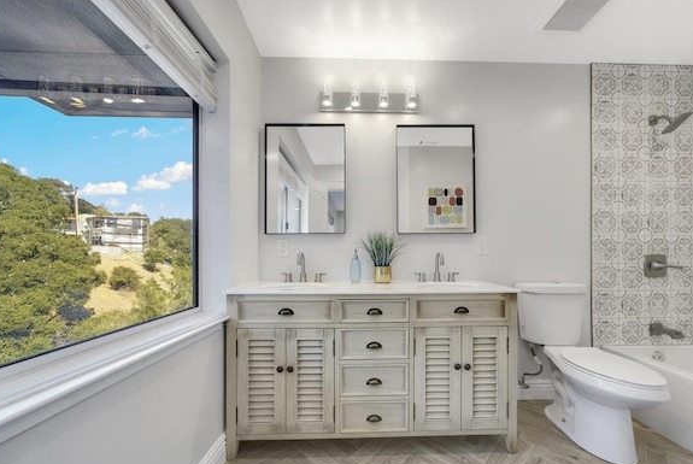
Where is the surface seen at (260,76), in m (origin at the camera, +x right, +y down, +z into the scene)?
(-0.59, -1.07, 2.20)

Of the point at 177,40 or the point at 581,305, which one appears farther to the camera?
the point at 581,305

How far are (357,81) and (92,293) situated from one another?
1.94m

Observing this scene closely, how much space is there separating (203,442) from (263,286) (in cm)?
78

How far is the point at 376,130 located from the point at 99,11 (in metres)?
1.54

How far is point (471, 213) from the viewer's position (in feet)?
7.09

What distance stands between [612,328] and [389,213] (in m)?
1.79

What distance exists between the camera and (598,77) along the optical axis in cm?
223

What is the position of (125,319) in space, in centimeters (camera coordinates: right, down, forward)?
(-81, 32, 117)

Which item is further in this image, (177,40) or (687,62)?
(687,62)

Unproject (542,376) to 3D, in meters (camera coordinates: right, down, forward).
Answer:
(1.40, 1.03, 2.18)

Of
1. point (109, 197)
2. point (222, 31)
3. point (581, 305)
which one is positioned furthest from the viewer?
point (581, 305)

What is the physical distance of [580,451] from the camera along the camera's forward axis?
1.63 meters

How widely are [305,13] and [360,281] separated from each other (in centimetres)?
165

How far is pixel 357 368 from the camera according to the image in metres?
1.60

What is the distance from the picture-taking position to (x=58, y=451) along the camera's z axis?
2.44 feet

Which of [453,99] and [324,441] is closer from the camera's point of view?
[324,441]

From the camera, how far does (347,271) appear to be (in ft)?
7.16

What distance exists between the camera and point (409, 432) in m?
1.59

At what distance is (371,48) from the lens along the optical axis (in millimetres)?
2096

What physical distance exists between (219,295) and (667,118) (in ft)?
10.4

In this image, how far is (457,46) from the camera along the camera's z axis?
2.09 meters

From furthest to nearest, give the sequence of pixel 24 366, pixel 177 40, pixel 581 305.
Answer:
pixel 581 305 → pixel 177 40 → pixel 24 366
